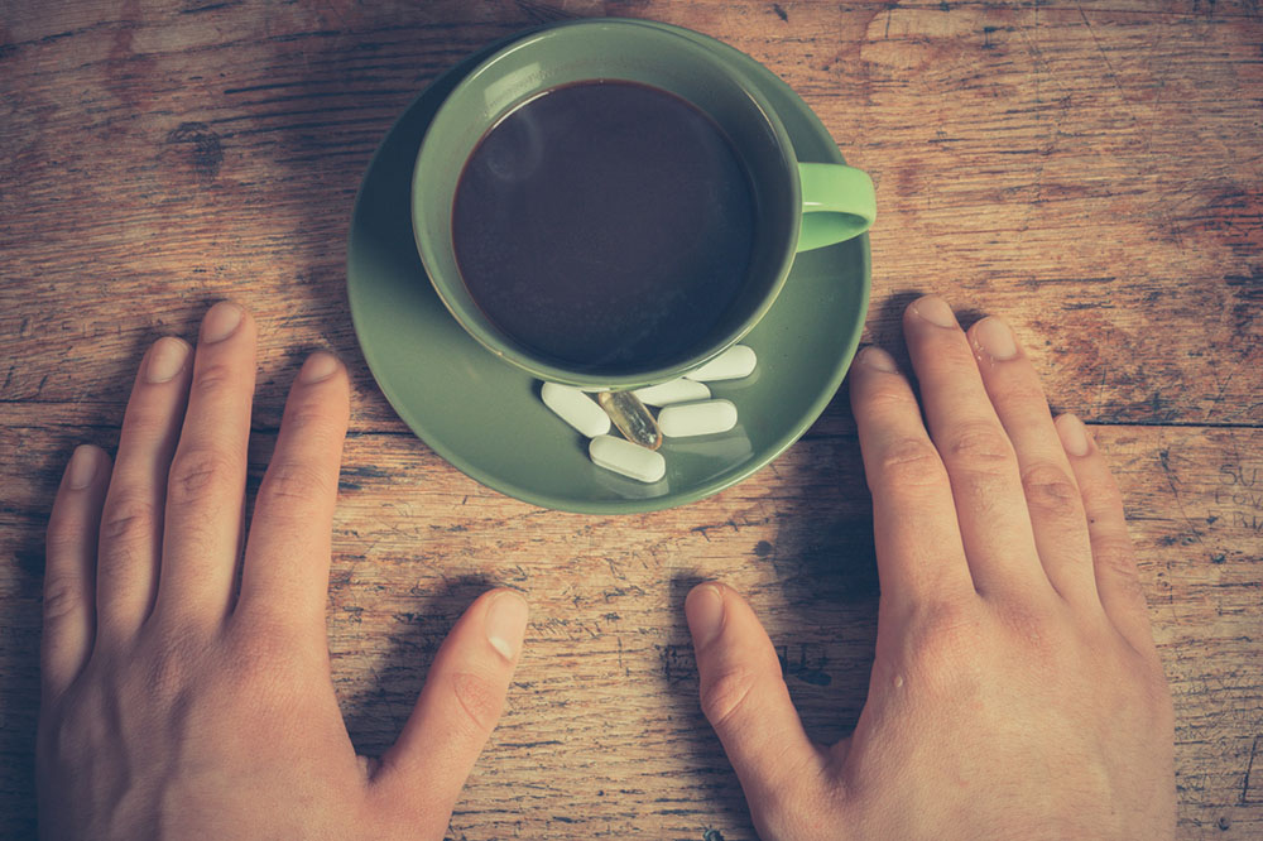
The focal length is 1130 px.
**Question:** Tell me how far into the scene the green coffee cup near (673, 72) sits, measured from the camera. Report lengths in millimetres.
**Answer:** about 295 millimetres

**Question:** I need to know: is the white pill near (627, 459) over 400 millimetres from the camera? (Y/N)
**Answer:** N

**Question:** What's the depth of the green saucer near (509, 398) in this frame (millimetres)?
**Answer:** about 316 millimetres

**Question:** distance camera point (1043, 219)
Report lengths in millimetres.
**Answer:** about 360 millimetres

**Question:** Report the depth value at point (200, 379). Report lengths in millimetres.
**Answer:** about 344 millimetres

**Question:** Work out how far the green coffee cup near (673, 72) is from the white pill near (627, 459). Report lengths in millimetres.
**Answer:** about 103 millimetres

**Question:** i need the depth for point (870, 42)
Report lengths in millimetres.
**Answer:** about 362 millimetres

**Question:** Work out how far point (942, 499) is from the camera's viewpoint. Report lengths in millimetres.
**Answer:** about 344 millimetres

